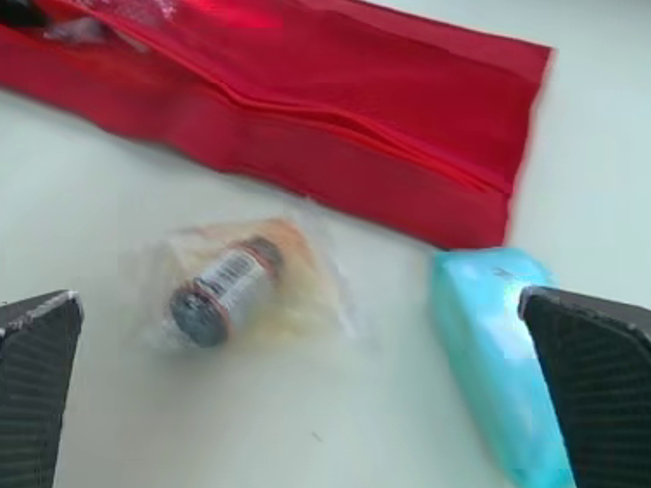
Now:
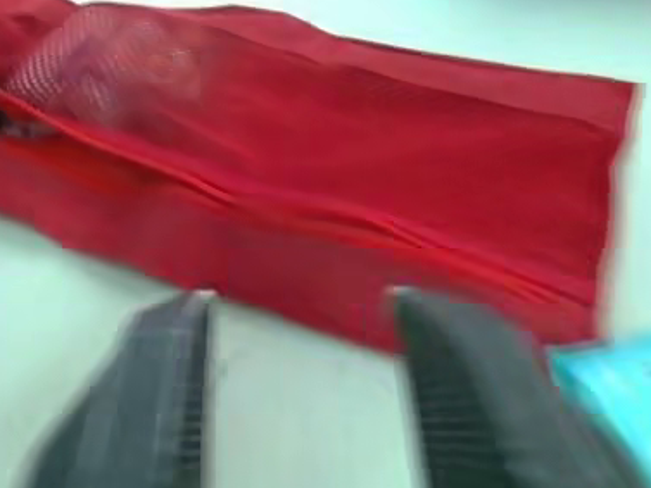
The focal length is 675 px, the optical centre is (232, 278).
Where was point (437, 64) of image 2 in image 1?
[402, 26]
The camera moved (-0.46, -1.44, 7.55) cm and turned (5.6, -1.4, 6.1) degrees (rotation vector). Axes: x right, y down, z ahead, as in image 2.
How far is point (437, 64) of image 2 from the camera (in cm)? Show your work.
In image 1: (402, 26)
Lens distortion: small
With the camera's turn undone = (402, 26) rotated by (-5.6, 1.4, -6.1) degrees = (390, 81)
Disparity in x = 390 - 437 = -47 px
Pixels from centre = 390 - 232 = 158 px
Depth = (focal length · move right - pixels from centre · move ahead) / disparity = (675 · (-0.46) - 158 · 7.55) / (-47) = (-310.5 - 1192.9) / (-47) = -1503.4 / (-47) = 32.0 cm
